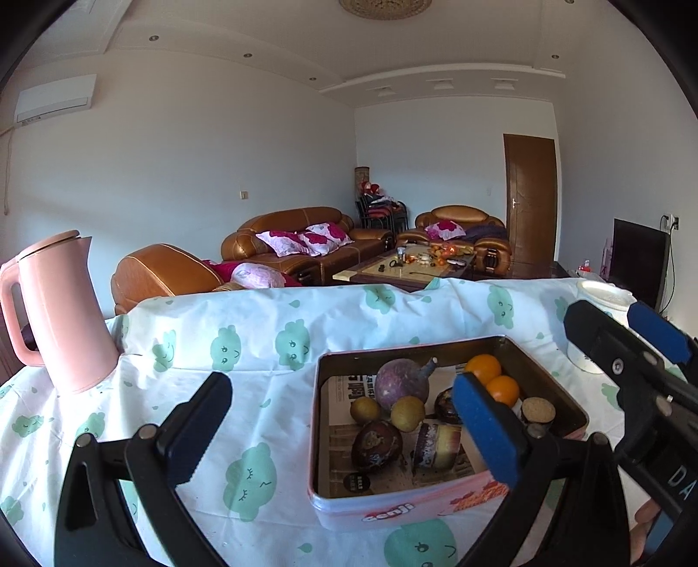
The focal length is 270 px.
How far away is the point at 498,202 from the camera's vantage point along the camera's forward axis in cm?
350.9

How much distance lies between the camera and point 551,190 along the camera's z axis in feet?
9.764

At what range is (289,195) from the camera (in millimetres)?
3251

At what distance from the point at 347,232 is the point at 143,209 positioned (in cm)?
262.8

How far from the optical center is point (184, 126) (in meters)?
1.858

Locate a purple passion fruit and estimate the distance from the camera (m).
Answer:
(402, 384), 0.202 m

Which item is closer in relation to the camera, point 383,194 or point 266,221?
point 266,221

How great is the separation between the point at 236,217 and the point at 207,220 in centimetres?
37.2

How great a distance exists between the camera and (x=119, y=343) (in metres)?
0.325

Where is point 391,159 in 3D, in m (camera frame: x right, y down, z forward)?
(0.876, -2.423, 4.157)

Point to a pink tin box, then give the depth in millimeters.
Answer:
(393, 506), 109 millimeters

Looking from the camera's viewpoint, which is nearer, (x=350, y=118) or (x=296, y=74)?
(x=296, y=74)

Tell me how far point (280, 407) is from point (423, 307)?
0.672ft

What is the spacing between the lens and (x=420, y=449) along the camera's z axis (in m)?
0.154

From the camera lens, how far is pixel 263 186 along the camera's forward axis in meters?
2.877

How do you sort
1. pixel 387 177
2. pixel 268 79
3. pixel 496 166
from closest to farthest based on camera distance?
1. pixel 268 79
2. pixel 496 166
3. pixel 387 177

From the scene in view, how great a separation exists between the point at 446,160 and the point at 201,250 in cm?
382.9

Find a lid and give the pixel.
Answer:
(600, 298)

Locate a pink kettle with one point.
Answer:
(61, 314)

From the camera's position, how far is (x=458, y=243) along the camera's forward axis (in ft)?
9.861

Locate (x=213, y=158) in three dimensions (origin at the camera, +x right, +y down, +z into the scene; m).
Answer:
(-1.316, -1.434, 2.240)
